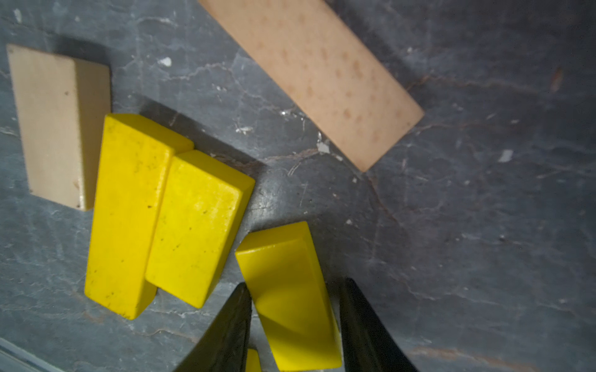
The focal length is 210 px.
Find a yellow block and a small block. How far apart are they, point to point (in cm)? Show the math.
Yellow block: pixel (139, 145), depth ≈ 7.9 cm
Small block: pixel (208, 192), depth ≈ 8.0 cm
Difference in the image plane ≈ 3.1 cm
Depth difference = 8.0 - 7.9 = 0.1 cm
Total distance = √(difference in the image plane² + depth difference²) = √(3.1² + 0.1²) = 3.1 cm
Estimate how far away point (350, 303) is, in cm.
7.9
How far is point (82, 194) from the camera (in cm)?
9.1
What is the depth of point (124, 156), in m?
0.08
